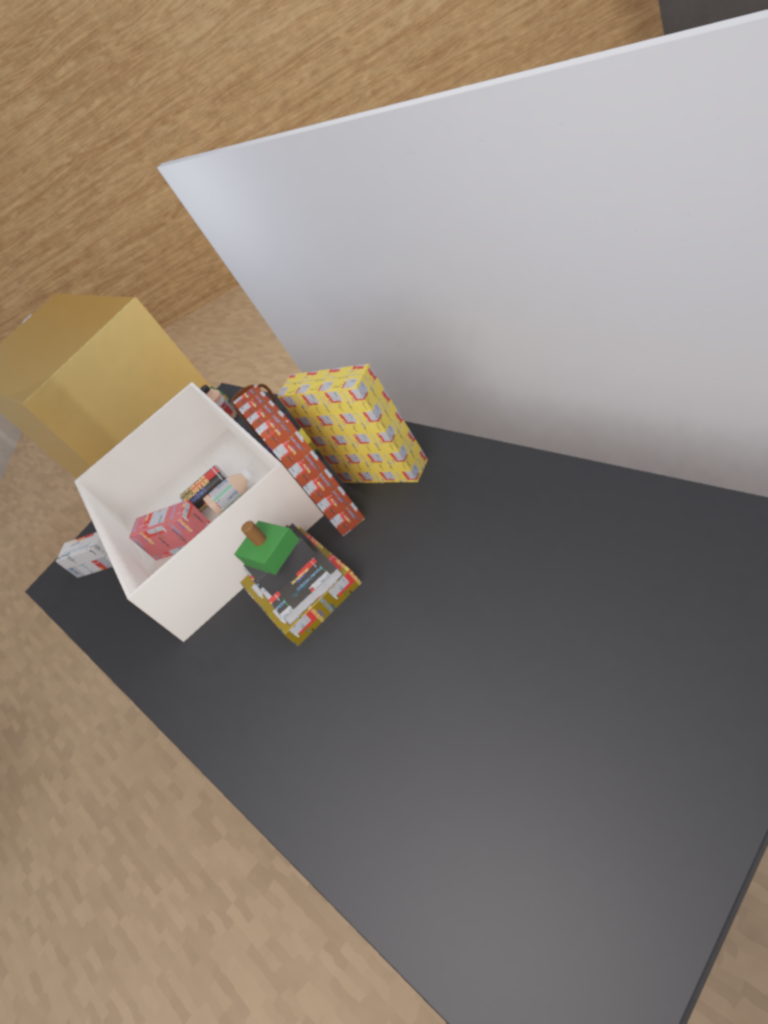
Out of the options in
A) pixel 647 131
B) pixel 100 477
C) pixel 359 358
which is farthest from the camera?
pixel 359 358

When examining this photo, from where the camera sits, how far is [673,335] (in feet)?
4.065

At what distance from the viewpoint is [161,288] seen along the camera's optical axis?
4768 millimetres

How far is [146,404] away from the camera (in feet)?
8.994

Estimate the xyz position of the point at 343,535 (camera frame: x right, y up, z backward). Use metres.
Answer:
(-0.084, -0.049, -1.424)

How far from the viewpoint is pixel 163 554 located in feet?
5.462

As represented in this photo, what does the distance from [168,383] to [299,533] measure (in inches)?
65.53

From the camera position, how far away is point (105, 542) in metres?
1.516

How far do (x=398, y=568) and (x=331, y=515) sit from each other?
7.47 inches

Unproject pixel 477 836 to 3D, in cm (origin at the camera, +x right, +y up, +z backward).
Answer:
(12.5, -43.5, -91.8)

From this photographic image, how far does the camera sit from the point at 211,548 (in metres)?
1.389

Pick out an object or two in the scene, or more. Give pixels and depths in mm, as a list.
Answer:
- box (269,550): 1247 mm

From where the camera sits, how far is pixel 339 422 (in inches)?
53.47

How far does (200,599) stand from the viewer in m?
1.427

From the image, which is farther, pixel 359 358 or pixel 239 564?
pixel 359 358

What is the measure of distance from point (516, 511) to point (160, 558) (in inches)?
35.66

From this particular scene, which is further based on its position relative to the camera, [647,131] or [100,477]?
[100,477]

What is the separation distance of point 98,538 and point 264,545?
690 mm
